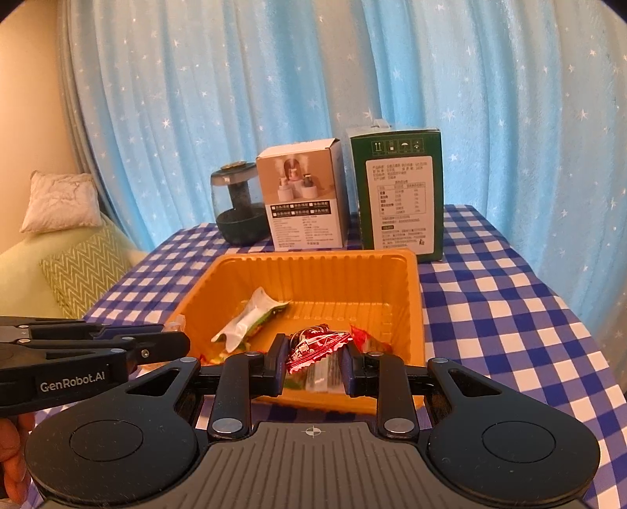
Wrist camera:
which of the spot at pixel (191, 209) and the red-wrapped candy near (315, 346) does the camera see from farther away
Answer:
The spot at pixel (191, 209)
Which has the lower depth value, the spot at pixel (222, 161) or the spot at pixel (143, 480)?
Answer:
The spot at pixel (143, 480)
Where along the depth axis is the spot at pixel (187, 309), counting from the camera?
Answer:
13.0 inches
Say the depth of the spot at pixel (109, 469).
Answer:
1.4 inches
